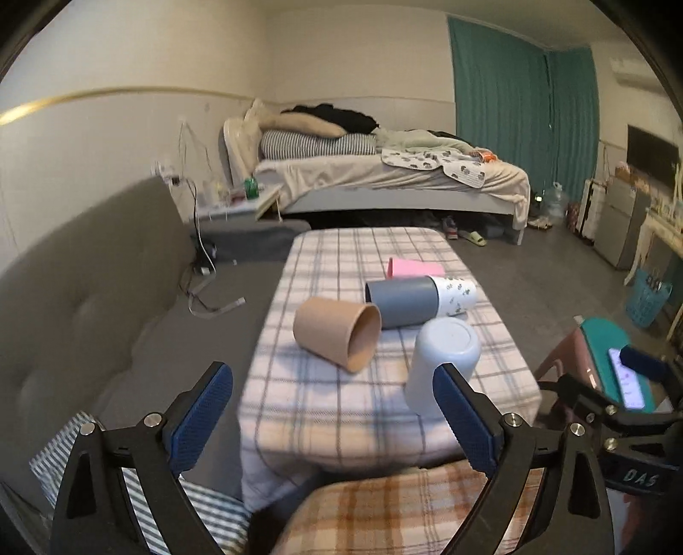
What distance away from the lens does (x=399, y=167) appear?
4.930ft

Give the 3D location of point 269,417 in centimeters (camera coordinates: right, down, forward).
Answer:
(-7.3, 14.8, 28.1)

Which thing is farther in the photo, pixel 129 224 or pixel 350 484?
pixel 129 224

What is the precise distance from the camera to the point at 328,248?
633mm

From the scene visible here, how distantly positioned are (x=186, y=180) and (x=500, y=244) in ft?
6.924

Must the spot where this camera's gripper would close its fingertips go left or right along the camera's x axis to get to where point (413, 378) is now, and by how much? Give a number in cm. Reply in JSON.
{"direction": "right", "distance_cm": 8.6}

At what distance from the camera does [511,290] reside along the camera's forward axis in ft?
4.065

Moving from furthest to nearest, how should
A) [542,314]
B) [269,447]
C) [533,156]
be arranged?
[533,156]
[542,314]
[269,447]

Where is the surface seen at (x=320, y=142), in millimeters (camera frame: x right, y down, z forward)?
(-72, -1050, 1631)

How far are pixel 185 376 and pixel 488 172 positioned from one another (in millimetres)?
1966

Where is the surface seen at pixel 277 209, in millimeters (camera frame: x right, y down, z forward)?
(-343, -534, 1607)

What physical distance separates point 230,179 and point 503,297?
1.860 meters

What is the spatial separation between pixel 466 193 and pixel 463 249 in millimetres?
397

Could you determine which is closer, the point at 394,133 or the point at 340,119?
the point at 340,119

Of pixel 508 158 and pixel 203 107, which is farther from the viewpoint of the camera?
pixel 508 158

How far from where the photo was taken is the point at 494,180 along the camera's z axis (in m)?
1.426

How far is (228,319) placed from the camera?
75.5 centimetres

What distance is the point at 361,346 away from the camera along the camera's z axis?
361 mm

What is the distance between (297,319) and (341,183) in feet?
4.836

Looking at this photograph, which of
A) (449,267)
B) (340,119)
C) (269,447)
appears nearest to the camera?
(269,447)

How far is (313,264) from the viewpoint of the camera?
575mm

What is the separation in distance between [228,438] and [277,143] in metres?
1.840

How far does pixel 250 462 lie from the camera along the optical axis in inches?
10.27

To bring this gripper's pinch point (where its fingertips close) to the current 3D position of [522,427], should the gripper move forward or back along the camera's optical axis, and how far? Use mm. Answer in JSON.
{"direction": "back", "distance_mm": 71}

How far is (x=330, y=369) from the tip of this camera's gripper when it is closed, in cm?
21.8

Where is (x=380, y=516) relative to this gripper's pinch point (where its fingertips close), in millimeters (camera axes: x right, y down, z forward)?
(43, 159, 32)

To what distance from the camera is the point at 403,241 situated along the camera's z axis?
25.20 inches
